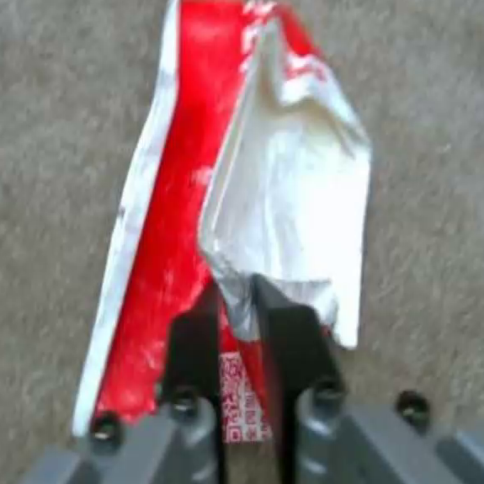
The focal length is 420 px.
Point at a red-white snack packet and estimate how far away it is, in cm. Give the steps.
Position in the image: (247, 183)
Opposite edges: (120, 206), (361, 259)
Apparent size = sqrt((361 - 120)**2 + (259 - 206)**2) = 247 px
Actual size ~ 9.8 cm
Depth = focal length * actual size / apparent size = 420 * 9.8 / 247 = 16.7 cm
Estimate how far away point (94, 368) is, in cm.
14.8
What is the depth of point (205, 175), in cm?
17.0
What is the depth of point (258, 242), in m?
0.16
